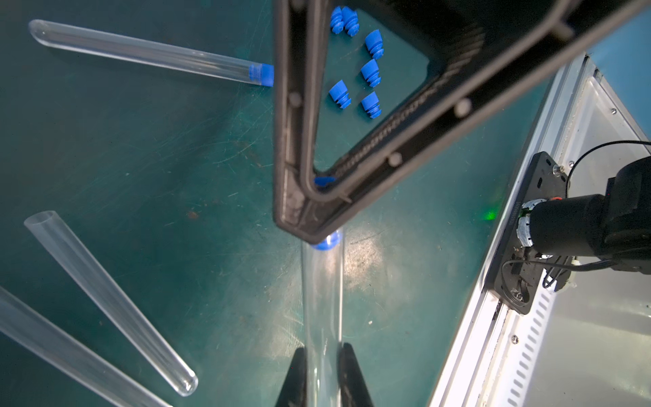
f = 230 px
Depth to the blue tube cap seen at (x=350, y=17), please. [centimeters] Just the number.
22.0
